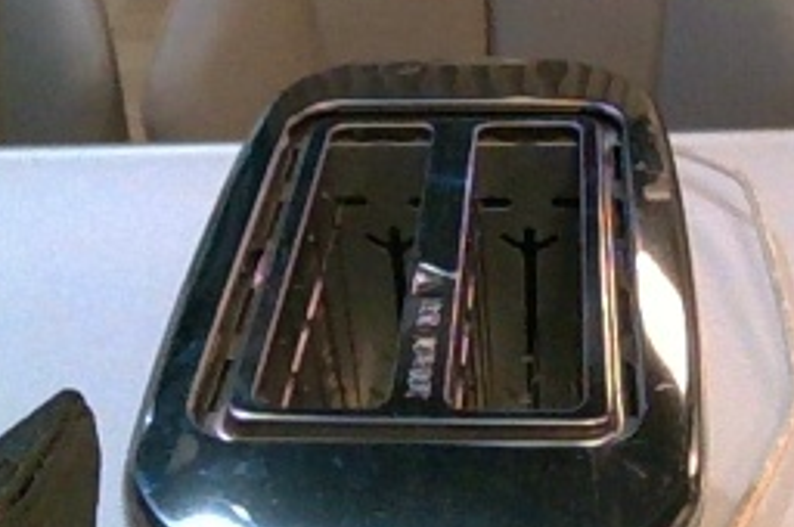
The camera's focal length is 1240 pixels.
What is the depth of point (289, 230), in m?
0.40
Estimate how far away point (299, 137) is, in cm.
44.1
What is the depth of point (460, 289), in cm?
36.3
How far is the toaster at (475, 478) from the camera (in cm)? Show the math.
True span ≈ 14.2 cm
Edges: (128, 478), (699, 478)
Span in pixels = 699 - 128 = 571 px
Depth = focal length * true span / span in pixels = 1240 * 14.2 / 571 = 30.8 cm
